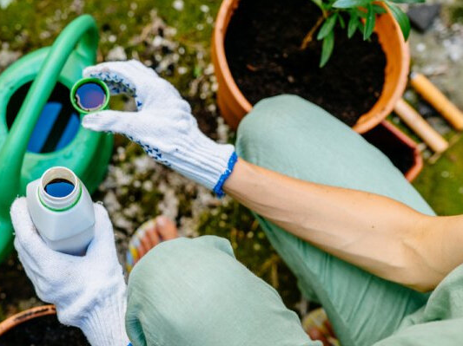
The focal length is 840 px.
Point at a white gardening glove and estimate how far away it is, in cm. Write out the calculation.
Pixel: (160, 123)
Endpoints: (92, 66), (224, 179)
Size in pixels = sqrt((224 - 92)**2 + (179 - 66)**2) = 174 px
Real size ~ 19.7 cm
Distance = focal length * real size / size in pixels = 840 * 19.7 / 174 = 95.1 cm
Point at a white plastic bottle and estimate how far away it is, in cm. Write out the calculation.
Pixel: (62, 211)
Endpoints: (46, 170), (79, 255)
Size in pixels = sqrt((79 - 46)**2 + (255 - 170)**2) = 91 px
Real size ~ 9.3 cm
Distance = focal length * real size / size in pixels = 840 * 9.3 / 91 = 85.8 cm
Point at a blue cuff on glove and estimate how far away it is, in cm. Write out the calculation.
Pixel: (225, 176)
Endpoints: (216, 196), (235, 153)
Size in pixels = sqrt((235 - 216)**2 + (196 - 153)**2) = 47 px
Real size ~ 5.5 cm
Distance = focal length * real size / size in pixels = 840 * 5.5 / 47 = 98.3 cm
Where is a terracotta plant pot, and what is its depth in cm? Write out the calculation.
Pixel: (396, 148)
Endpoints: (374, 127), (420, 171)
Size in pixels = sqrt((420 - 374)**2 + (171 - 127)**2) = 64 px
Real size ~ 8.5 cm
Distance = focal length * real size / size in pixels = 840 * 8.5 / 64 = 111.6 cm
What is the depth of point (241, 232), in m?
1.200
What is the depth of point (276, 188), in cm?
93.4
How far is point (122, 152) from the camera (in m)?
1.200
